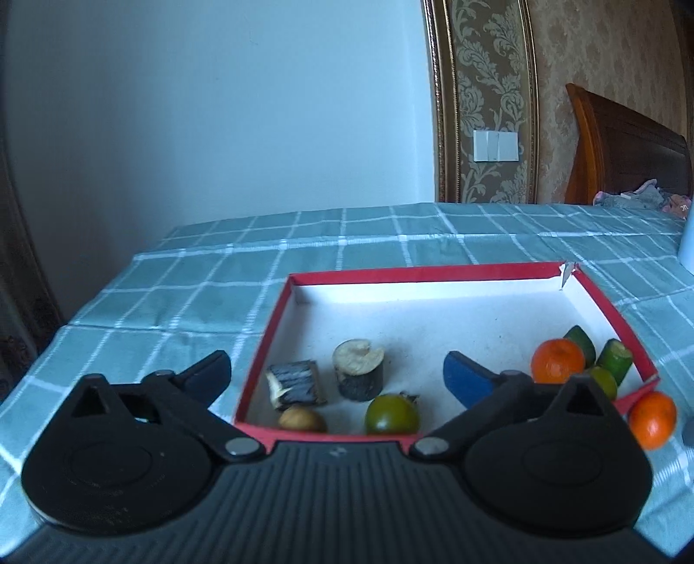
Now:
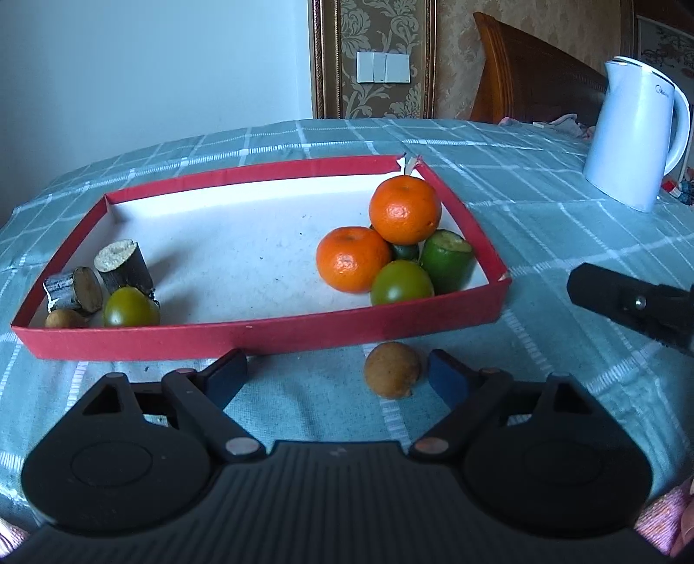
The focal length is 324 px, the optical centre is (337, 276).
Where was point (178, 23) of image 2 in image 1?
[304, 86]
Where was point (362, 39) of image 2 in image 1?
[478, 117]
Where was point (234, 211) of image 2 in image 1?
[431, 308]
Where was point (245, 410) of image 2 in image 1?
hidden
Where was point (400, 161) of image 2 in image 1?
[561, 267]
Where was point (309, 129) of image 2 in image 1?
[450, 215]
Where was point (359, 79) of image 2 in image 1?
[475, 158]
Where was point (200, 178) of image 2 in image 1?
[396, 273]
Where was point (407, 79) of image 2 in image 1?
[515, 157]
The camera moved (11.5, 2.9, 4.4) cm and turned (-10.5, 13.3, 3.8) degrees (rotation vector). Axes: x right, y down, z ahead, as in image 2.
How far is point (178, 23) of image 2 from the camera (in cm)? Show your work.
Match in image 1: (304, 86)
Lens distortion: too large to triangulate
Depth by eye: about 53.0 cm
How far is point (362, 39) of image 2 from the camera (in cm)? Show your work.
Match in image 1: (478, 117)
Lens distortion: too large to triangulate
Depth by eye: about 69.1 cm
